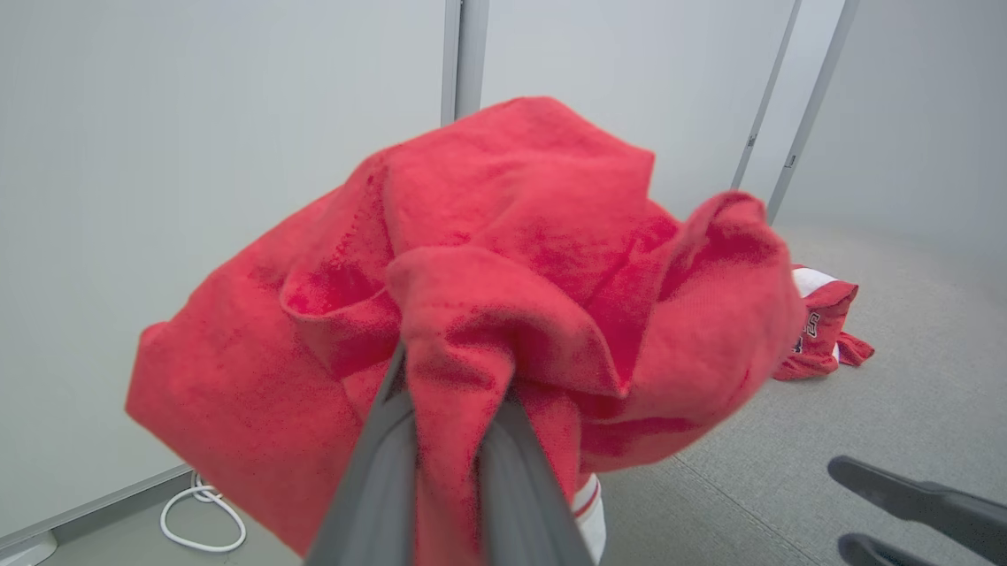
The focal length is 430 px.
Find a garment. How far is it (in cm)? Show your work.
Position in the image: (825, 348)
Edge pixels: (821, 375), (839, 279)
Apparent span = sqrt((839 - 821)^2 + (375 - 279)^2) = 98 px
True span ≈ 9.9 cm
Distance from the camera = focal length * true span / apparent span = 430 * 9.9 / 98 = 43.4 cm
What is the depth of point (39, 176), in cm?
42.4
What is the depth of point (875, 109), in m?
0.93
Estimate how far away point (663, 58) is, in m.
0.85
